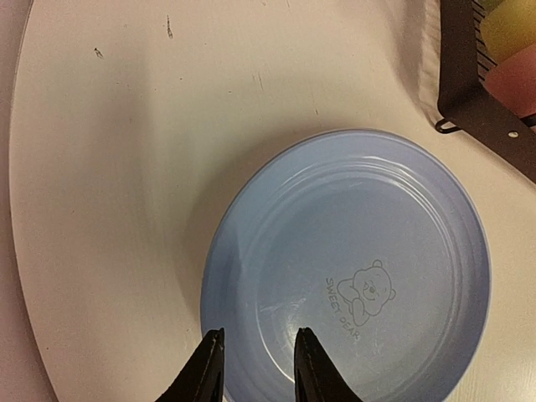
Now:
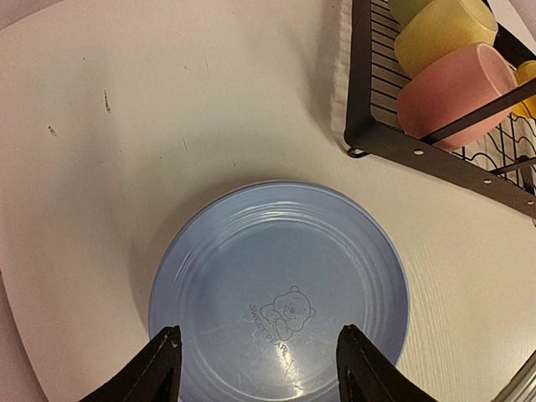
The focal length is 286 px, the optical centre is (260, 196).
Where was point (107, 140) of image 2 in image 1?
[166, 66]
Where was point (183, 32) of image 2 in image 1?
out of view
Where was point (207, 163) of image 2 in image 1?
[286, 106]
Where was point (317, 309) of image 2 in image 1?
[398, 291]
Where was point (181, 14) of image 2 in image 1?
out of view
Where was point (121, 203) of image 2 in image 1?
[174, 139]
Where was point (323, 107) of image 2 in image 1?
[410, 72]
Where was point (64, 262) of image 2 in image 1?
[89, 204]
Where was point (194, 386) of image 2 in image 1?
[245, 378]
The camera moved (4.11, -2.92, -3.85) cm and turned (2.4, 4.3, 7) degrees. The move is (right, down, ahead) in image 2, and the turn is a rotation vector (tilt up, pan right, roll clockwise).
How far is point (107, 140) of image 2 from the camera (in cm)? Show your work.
Same point in image 1: (166, 66)
Lens distortion: too large to triangulate
Depth ≈ 22.8 cm
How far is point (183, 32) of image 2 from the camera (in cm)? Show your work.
Same point in image 1: out of view, so can't triangulate
Depth ≈ 25.9 cm
